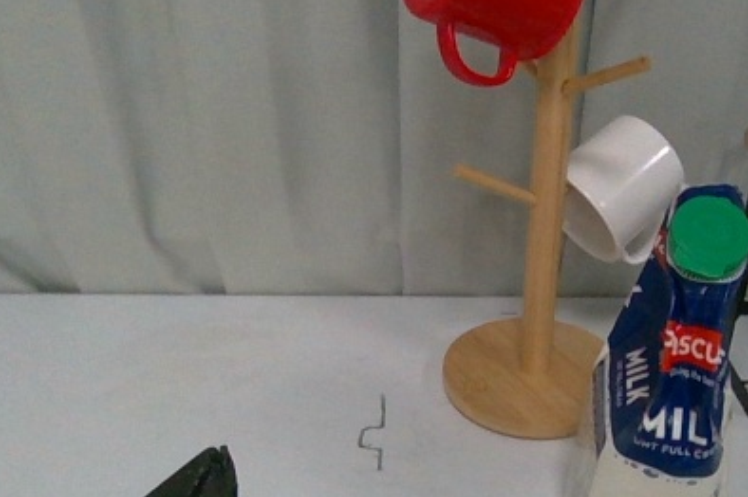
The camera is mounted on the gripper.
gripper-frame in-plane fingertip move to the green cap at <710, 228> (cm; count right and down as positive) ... (8.1, 4.6)
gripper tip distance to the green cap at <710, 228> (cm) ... 19.5
